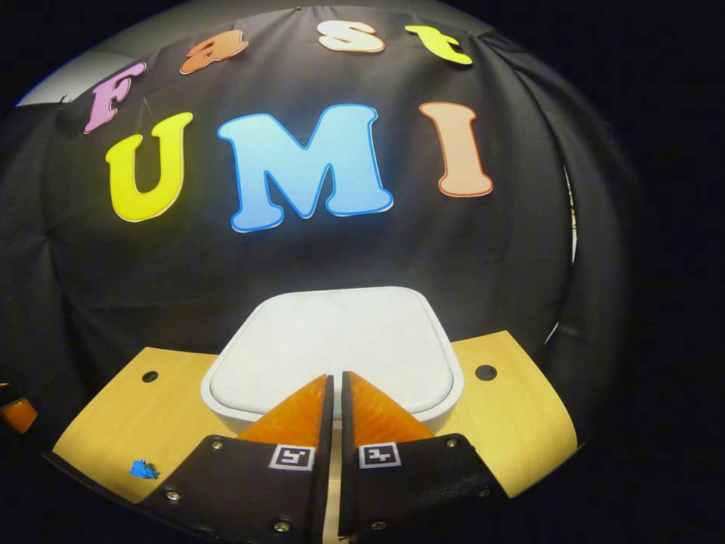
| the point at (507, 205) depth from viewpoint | 508 mm |
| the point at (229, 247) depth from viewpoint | 436 mm |
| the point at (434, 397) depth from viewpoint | 132 mm |
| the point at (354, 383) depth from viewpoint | 131 mm |
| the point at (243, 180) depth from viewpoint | 395 mm |
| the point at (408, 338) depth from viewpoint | 197 mm |
